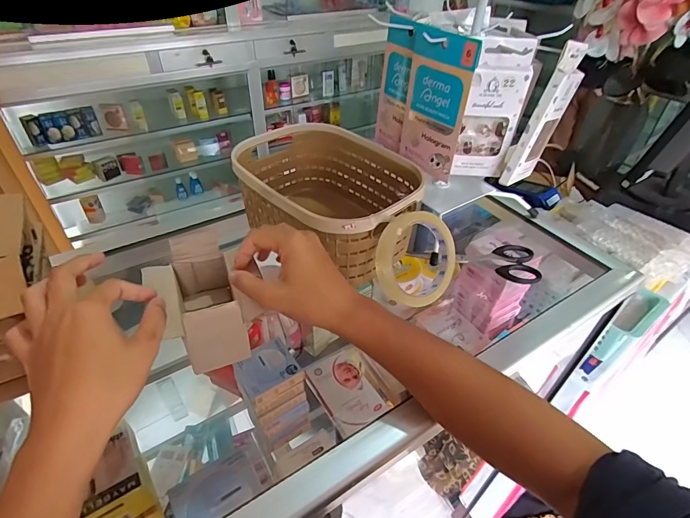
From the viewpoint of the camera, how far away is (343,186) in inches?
21.86

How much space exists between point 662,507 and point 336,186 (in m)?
0.460

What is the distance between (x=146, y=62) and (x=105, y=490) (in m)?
1.510

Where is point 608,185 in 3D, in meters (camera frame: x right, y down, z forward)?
(0.695, -0.194, 1.039)

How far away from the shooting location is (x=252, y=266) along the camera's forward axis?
1.243ft

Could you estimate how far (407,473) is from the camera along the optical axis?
3.864 feet

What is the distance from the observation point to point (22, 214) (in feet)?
1.163

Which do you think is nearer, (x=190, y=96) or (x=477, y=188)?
(x=477, y=188)

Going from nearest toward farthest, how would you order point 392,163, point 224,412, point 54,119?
1. point 392,163
2. point 224,412
3. point 54,119

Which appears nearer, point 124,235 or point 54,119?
point 54,119

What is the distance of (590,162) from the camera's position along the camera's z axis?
1.122 metres

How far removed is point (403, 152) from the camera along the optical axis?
0.472 metres

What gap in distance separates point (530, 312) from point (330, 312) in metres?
0.538

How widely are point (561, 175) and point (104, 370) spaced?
3.859 ft

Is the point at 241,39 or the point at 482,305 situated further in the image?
the point at 241,39

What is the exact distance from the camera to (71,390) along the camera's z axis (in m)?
0.241

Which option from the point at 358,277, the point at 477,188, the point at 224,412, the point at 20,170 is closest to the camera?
the point at 358,277

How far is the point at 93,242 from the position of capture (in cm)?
173.0

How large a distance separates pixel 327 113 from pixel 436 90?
1.701m

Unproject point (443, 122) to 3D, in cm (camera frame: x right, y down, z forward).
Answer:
(10.2, -14.2, 41.0)

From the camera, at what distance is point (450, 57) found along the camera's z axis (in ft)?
1.240

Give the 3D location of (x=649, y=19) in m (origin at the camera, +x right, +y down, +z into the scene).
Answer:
(0.655, -0.515, 0.848)

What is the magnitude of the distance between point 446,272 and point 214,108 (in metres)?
1.587
